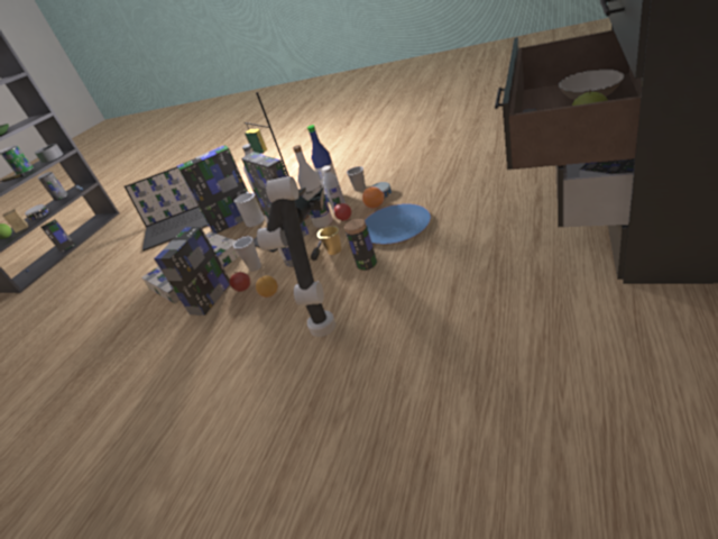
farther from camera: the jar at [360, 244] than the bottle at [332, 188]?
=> no
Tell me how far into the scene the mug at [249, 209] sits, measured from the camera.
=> 1.79 m
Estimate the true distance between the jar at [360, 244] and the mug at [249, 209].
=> 0.65 m
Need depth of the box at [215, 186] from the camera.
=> 1.78 m
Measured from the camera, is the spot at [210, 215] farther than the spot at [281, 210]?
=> yes
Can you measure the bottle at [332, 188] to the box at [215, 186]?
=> 0.47 m
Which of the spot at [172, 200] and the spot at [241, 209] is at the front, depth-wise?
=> the spot at [241, 209]
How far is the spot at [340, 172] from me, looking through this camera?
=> 2.03 m
